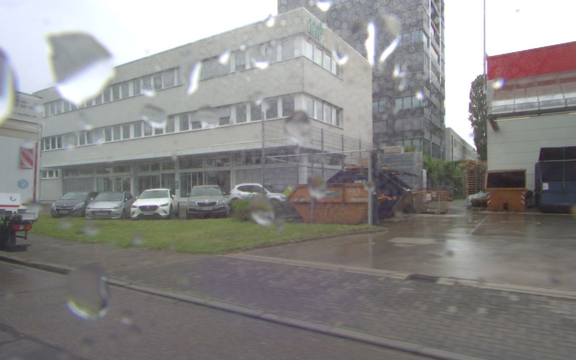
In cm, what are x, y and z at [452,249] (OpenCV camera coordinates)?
(377, 153, 822)

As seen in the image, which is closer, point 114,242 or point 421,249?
point 421,249

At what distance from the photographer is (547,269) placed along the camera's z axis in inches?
248

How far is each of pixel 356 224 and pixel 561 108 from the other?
38.9ft

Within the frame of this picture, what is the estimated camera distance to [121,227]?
528 inches

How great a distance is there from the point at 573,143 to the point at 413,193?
1164 cm

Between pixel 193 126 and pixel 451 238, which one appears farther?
pixel 193 126

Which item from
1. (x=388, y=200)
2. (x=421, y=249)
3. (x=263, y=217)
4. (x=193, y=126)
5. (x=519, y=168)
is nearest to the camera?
(x=421, y=249)

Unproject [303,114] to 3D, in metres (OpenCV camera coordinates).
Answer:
(1.02, -4.04, 23.59)

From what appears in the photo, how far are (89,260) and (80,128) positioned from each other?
34.4 m

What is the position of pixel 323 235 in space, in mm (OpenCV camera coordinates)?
(990, 1492, 10050)

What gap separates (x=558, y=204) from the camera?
16478 millimetres

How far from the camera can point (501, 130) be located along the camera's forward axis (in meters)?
21.8

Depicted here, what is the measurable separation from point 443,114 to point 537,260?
71.5 m

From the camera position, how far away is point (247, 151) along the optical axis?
23.4m

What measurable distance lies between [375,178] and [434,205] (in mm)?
8098

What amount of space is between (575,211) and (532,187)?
4.91m

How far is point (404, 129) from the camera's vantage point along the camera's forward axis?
59.4 meters

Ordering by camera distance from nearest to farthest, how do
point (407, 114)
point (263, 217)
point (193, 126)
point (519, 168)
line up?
point (263, 217) → point (519, 168) → point (193, 126) → point (407, 114)

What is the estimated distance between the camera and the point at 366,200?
1279 cm

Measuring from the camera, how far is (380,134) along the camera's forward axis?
61.4m

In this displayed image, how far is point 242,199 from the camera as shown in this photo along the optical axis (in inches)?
823
